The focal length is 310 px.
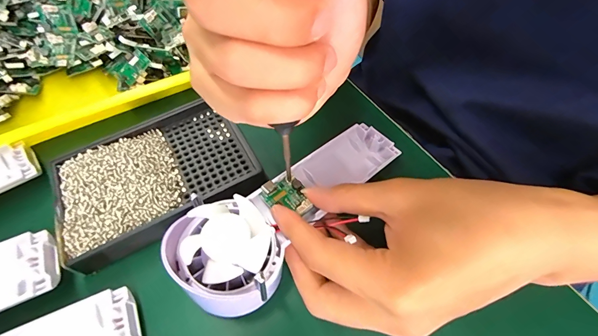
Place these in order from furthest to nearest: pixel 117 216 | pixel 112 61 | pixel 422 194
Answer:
pixel 112 61
pixel 117 216
pixel 422 194

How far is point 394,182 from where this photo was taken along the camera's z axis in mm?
176

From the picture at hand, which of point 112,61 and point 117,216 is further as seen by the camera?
point 112,61

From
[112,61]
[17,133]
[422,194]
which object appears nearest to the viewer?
[422,194]

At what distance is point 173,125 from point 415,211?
0.655 ft

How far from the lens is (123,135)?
24.4cm

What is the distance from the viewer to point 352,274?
145 mm

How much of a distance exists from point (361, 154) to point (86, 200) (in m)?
0.202

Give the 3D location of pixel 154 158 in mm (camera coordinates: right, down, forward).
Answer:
(-110, -7, 238)

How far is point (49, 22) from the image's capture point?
29.4cm

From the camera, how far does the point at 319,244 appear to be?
0.162 metres

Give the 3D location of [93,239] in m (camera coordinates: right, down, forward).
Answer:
(-0.134, 0.046, 0.204)

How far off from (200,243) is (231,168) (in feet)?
0.263

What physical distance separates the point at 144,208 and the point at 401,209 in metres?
0.169

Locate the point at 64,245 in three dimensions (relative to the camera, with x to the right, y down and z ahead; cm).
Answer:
(-15.1, 5.0, 20.1)

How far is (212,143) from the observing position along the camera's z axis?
24.9cm

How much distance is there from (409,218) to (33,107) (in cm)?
33.8

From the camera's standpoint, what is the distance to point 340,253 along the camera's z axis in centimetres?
15.5

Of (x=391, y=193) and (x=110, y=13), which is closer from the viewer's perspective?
(x=391, y=193)

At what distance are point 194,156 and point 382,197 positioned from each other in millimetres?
148

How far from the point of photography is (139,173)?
0.229 metres

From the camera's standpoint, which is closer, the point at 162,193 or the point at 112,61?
the point at 162,193

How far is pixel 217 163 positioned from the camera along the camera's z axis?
240 millimetres
